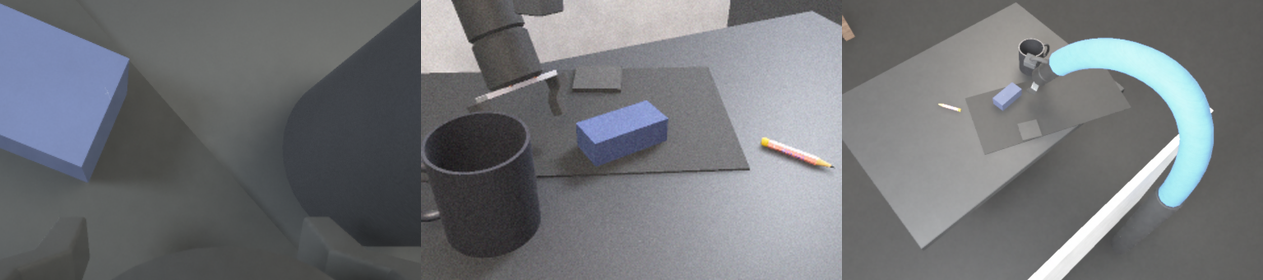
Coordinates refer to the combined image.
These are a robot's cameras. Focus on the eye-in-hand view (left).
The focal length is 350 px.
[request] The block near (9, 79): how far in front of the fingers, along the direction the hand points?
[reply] 2.8 cm
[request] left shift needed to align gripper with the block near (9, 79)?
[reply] yes
